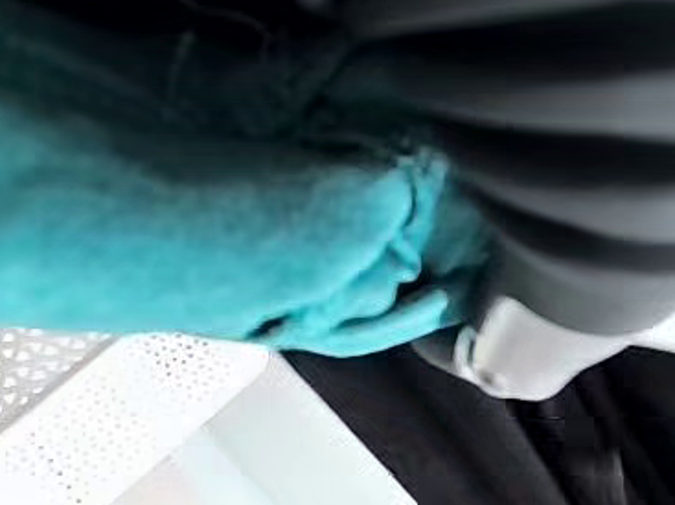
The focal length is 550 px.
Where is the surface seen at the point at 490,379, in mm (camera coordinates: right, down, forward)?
(32, 27, 118)

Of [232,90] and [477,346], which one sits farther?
[477,346]

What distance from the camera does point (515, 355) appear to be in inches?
4.30

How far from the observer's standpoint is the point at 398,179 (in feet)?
0.274

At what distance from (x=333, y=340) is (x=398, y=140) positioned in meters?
0.037

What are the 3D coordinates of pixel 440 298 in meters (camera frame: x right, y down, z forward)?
(0.019, 0.009, 0.103)

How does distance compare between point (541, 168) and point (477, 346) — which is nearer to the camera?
point (541, 168)

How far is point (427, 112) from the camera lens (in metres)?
0.081

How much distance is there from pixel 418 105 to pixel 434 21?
1.5cm

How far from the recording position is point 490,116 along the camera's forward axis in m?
0.070

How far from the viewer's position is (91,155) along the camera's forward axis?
67 mm

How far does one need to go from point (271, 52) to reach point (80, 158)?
0.030 m

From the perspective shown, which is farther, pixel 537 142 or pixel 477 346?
pixel 477 346

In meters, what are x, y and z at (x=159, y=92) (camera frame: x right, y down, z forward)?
(-0.025, -0.022, 0.078)

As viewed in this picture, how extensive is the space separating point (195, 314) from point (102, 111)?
0.102 feet

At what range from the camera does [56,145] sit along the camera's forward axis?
0.213 feet

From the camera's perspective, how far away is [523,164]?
0.073 metres

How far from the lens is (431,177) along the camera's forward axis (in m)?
0.087

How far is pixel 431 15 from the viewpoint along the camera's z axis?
64 mm

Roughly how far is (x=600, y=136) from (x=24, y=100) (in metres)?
0.068

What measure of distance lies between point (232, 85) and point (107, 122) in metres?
0.018
